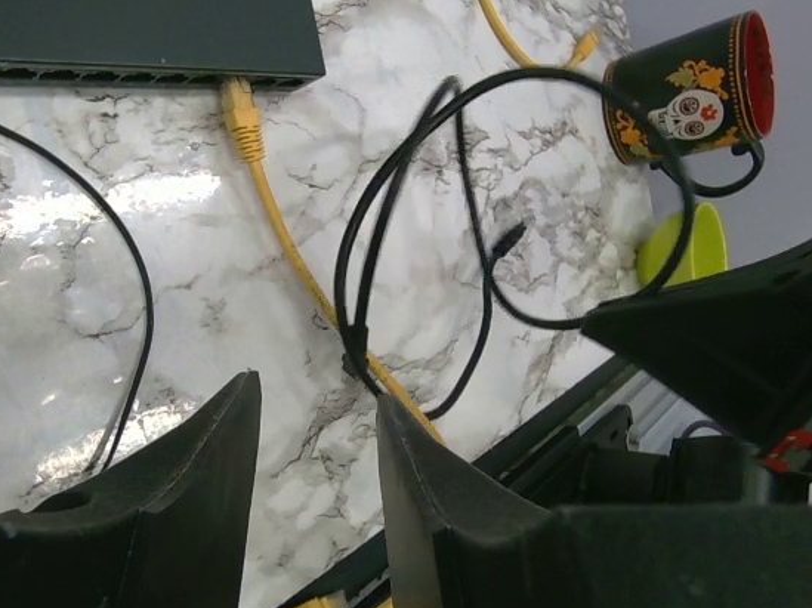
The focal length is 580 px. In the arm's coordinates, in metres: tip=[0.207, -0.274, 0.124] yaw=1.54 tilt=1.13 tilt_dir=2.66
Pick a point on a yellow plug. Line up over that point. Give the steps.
Yellow plug: pixel (238, 108)
Spot straight below the gripper: (139, 400)
Gap right in the image ~ 0.031 m
Gap up in the image ~ 0.122 m
Image right, in the arm's axes = (cos(yaw), sin(yaw)) = (cos(1.54), sin(1.54)) = (0.031, 1.000)
Image up, in the arm's axes = (-sin(yaw), cos(yaw)) = (-1.000, 0.031)
Move = gap right * image right + gap up * image up = 0.031 * (0.031, 1.000) + 0.122 * (-1.000, 0.031) = (-0.121, 0.035) m
Target = tip + move = (0.207, -0.274) + (-0.121, 0.035) = (0.086, -0.239) m
Length of the move = sqrt((-0.121)**2 + 0.035**2) = 0.126 m
Already lined up (within 0.02 m)? 0.126 >= 0.02, so no
